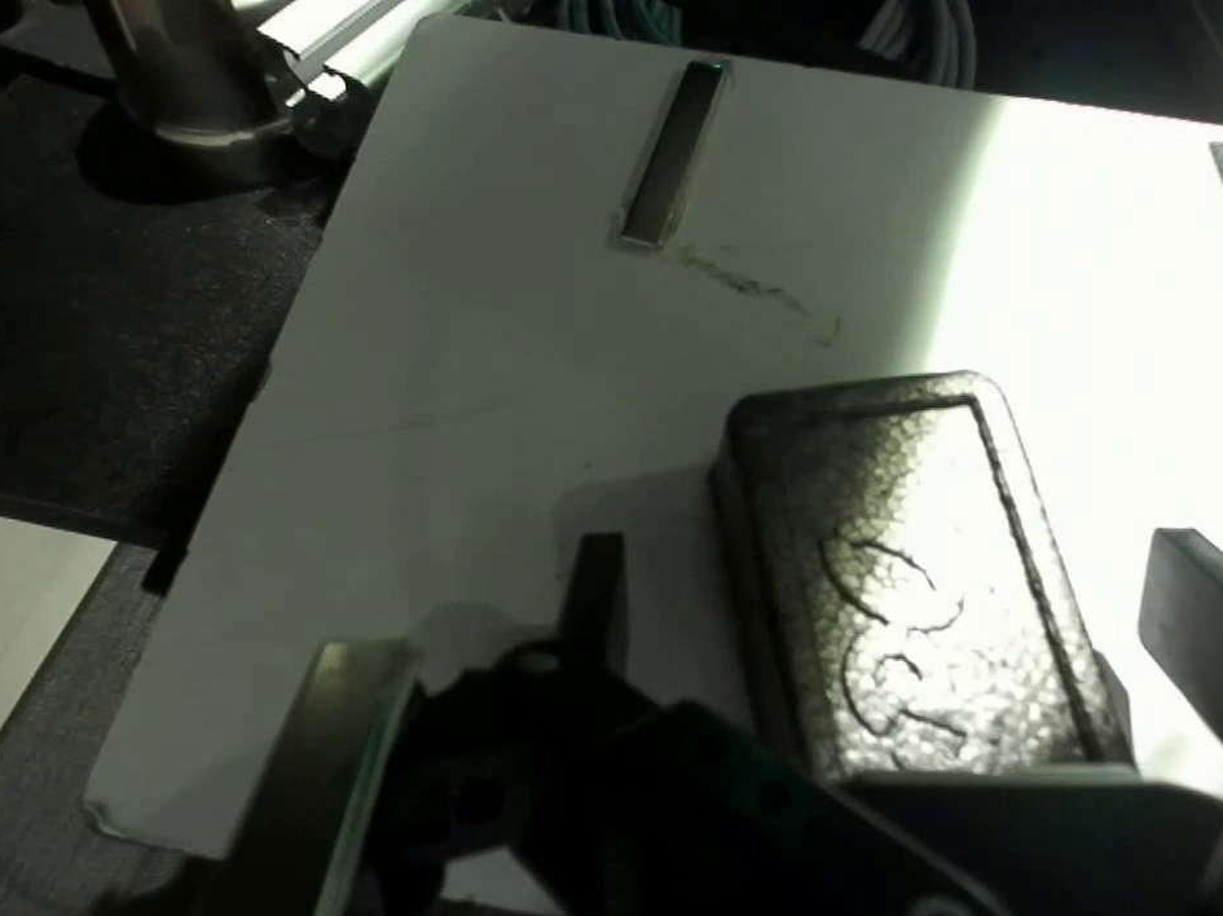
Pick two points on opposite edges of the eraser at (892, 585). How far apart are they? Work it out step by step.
True size ≈ 5.1 cm
Edge pixels: (742, 617), (1054, 551)
Apparent size = √((1054 - 742)² + (617 - 551)²) = 319 px
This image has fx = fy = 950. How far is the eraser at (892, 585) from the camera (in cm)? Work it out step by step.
Depth = focal length × true size / apparent size = 950 × 5.1 / 319 = 15.2 cm
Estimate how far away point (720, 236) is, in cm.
22.0
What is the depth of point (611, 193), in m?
0.226
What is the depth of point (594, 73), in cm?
24.4
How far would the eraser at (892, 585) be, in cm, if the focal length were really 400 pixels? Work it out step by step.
Depth = focal length × true size / apparent size = 400 × 5.1 / 319 = 6.4 cm
